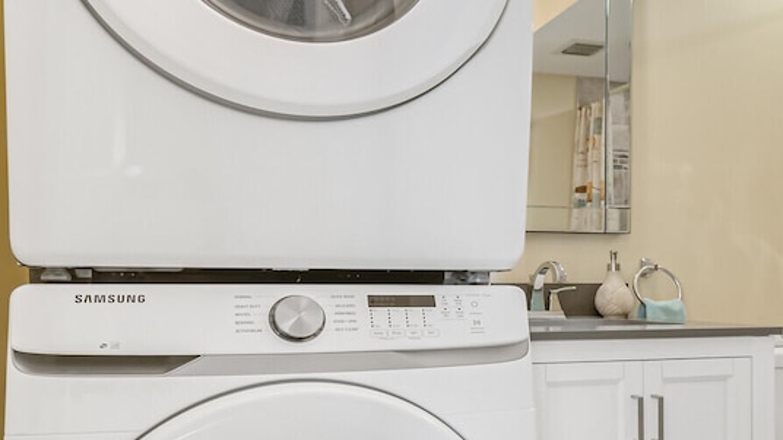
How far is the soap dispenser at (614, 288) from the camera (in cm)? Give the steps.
Edge pixels: (615, 250), (614, 318)
Real span ≈ 19.0 cm
Apparent span = sqrt((615 - 614)^2 + (318 - 250)^2) = 68 px
Focal length ≈ 890 px
Distance = focal length * real span / apparent span = 890 * 19.0 / 68 = 248.7 cm
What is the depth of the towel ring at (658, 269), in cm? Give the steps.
Edge pixels: (631, 284), (680, 284)
Real span ≈ 14.5 cm
Apparent span = 680 - 631 = 49 px
Distance = focal length * real span / apparent span = 890 * 14.5 / 49 = 263.4 cm
